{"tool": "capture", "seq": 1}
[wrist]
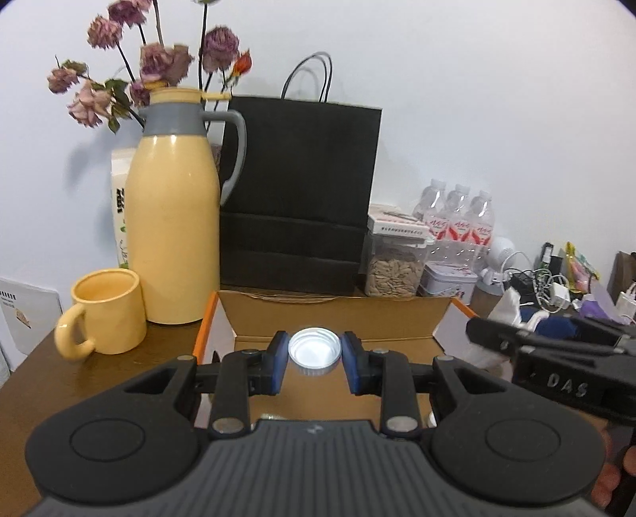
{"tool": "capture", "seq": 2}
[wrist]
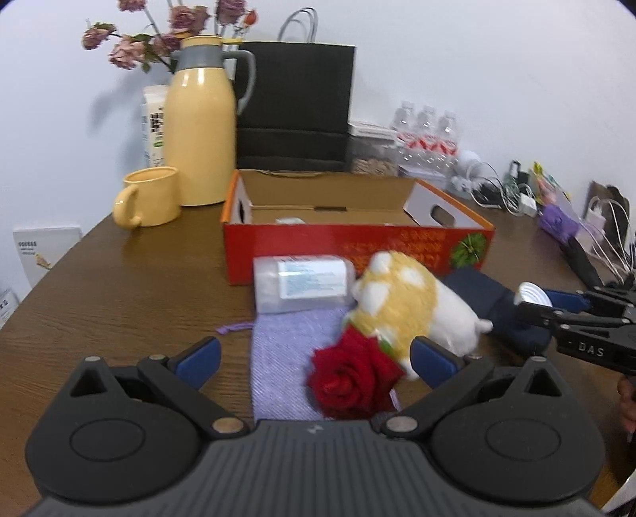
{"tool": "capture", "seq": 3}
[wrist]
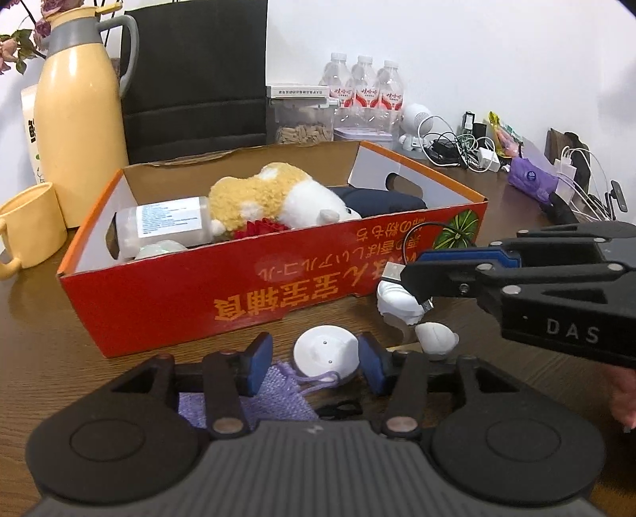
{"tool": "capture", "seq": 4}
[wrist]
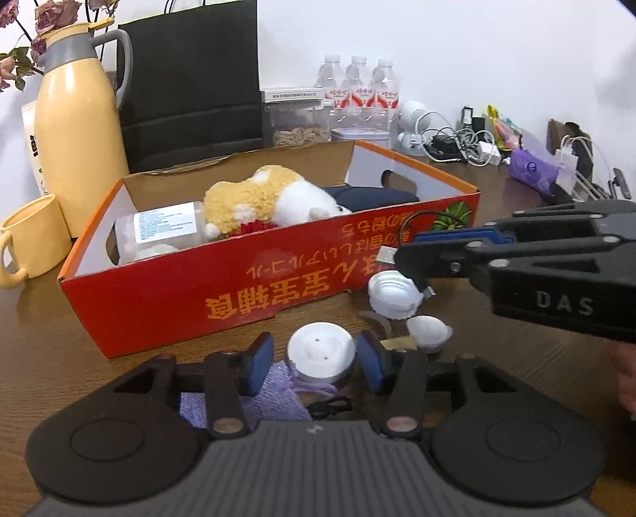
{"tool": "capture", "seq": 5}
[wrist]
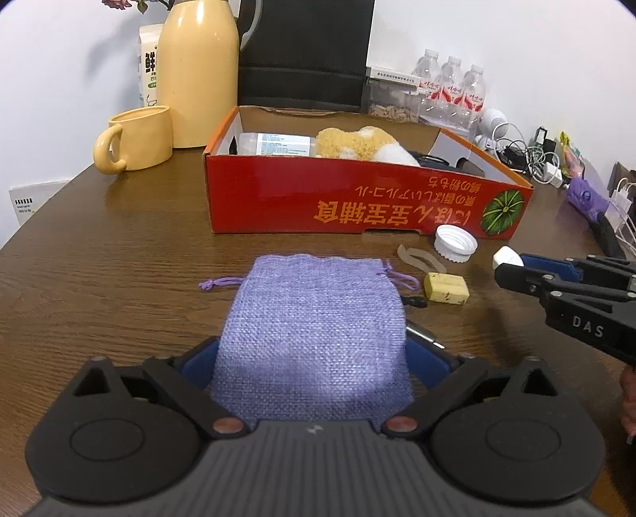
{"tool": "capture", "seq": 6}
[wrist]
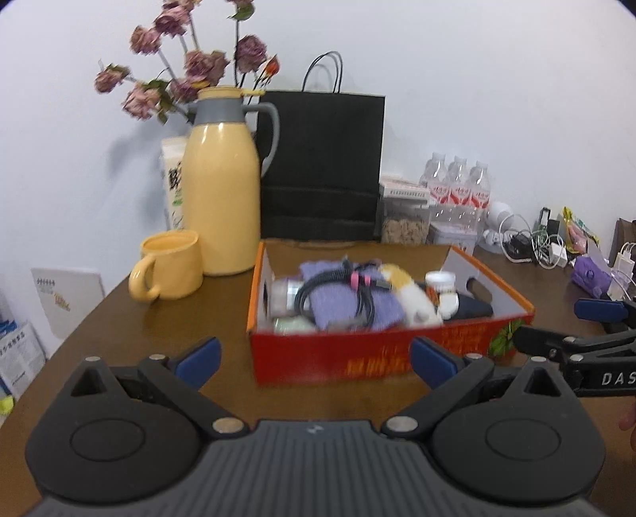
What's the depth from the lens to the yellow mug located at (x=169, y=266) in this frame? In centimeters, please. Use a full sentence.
Measured from the camera, the yellow mug located at (x=169, y=266) is 38.5 centimetres away.
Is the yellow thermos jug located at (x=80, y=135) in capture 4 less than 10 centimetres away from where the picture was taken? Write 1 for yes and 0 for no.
0
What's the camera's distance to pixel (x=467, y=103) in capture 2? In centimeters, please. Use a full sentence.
Pixel (x=467, y=103) in capture 2 lies at roughly 65.6 centimetres from the camera.
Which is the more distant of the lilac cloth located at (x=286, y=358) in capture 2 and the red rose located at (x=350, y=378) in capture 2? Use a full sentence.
From the camera's viewpoint, the farther of the lilac cloth located at (x=286, y=358) in capture 2 and the red rose located at (x=350, y=378) in capture 2 is the lilac cloth.
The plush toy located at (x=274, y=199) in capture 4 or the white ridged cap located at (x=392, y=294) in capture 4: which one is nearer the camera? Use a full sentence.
Out of the plush toy located at (x=274, y=199) in capture 4 and the white ridged cap located at (x=392, y=294) in capture 4, closest to the camera is the white ridged cap.
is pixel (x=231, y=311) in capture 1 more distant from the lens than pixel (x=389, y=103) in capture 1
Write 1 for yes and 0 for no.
0
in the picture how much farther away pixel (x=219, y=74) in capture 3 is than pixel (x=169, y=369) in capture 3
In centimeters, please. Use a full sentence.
Behind pixel (x=169, y=369) in capture 3, at a greater camera distance, sits pixel (x=219, y=74) in capture 3, by 30.7 centimetres.
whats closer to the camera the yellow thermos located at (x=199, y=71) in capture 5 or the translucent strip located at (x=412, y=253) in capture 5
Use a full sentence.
Looking at the yellow thermos located at (x=199, y=71) in capture 5 and the translucent strip located at (x=412, y=253) in capture 5, the camera sits closer to the translucent strip.
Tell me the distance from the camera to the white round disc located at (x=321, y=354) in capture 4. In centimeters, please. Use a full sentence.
Measured from the camera, the white round disc located at (x=321, y=354) in capture 4 is 15.8 centimetres away.
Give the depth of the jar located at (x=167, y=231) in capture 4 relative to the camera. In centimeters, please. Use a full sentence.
The jar located at (x=167, y=231) in capture 4 lies at roughly 22.4 centimetres from the camera.
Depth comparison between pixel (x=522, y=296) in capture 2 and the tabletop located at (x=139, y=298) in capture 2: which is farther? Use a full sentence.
As for pixel (x=522, y=296) in capture 2 and the tabletop located at (x=139, y=298) in capture 2, the farther away is the tabletop located at (x=139, y=298) in capture 2.
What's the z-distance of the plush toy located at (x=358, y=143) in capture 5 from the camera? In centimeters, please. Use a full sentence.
The range from the camera to the plush toy located at (x=358, y=143) in capture 5 is 30.5 centimetres.
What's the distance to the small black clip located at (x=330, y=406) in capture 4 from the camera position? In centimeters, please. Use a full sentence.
The depth at the small black clip located at (x=330, y=406) in capture 4 is 14.1 centimetres.
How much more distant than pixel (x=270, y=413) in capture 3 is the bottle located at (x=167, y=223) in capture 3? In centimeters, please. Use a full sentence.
From the camera, the bottle located at (x=167, y=223) in capture 3 is more distant than pixel (x=270, y=413) in capture 3 by 9.6 centimetres.
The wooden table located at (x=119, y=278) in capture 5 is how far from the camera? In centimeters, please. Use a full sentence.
Relative to the camera, the wooden table located at (x=119, y=278) in capture 5 sits at a depth of 18.8 centimetres.
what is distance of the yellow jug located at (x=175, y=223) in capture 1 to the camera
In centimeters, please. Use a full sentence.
The yellow jug located at (x=175, y=223) in capture 1 appears at a camera distance of 32.9 centimetres.
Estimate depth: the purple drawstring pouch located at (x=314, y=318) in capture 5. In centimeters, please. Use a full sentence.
The distance between the lens and the purple drawstring pouch located at (x=314, y=318) in capture 5 is 15.2 centimetres.
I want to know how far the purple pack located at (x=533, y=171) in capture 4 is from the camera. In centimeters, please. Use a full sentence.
Looking through the camera, the purple pack located at (x=533, y=171) in capture 4 is about 47.0 centimetres away.
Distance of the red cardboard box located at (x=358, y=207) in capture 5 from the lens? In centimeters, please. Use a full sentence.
The distance from the camera to the red cardboard box located at (x=358, y=207) in capture 5 is 24.0 centimetres.
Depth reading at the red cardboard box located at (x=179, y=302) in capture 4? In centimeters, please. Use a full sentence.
As far as I can tell, the red cardboard box located at (x=179, y=302) in capture 4 is 16.4 centimetres from the camera.
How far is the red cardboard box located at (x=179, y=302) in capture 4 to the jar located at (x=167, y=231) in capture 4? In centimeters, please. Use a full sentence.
The actual distance between the red cardboard box located at (x=179, y=302) in capture 4 and the jar located at (x=167, y=231) in capture 4 is close to 8.9 centimetres.
